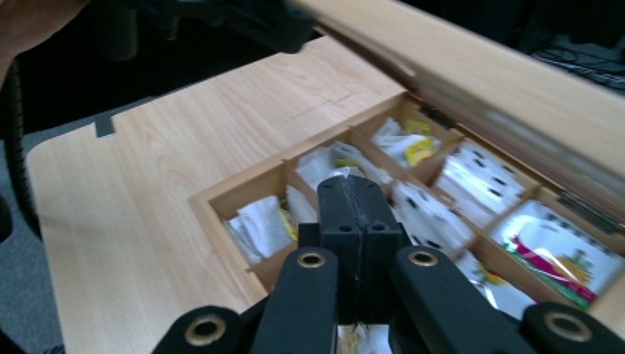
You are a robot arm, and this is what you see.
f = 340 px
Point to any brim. not in view
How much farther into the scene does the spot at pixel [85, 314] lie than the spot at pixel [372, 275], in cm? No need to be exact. 19 centimetres
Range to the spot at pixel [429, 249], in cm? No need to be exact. 7 centimetres
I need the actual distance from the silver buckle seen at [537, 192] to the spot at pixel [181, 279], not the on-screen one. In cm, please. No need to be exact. not in the image
